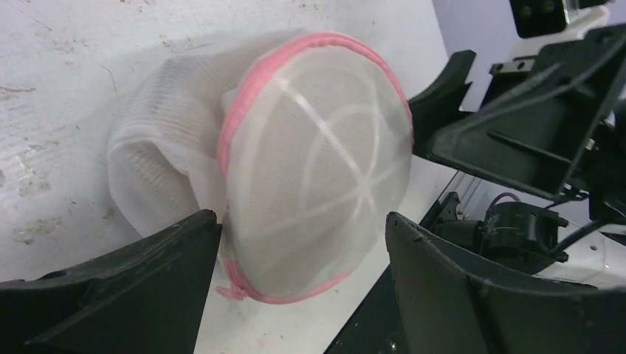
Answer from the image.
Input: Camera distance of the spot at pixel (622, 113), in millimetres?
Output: 229 mm
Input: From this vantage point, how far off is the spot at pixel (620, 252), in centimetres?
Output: 35.5 cm
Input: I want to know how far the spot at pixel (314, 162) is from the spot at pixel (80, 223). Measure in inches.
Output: 5.7 in
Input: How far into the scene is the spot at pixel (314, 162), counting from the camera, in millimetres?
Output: 161 mm
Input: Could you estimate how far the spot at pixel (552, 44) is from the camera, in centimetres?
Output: 21.4 cm
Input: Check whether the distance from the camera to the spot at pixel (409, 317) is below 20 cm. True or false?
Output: true
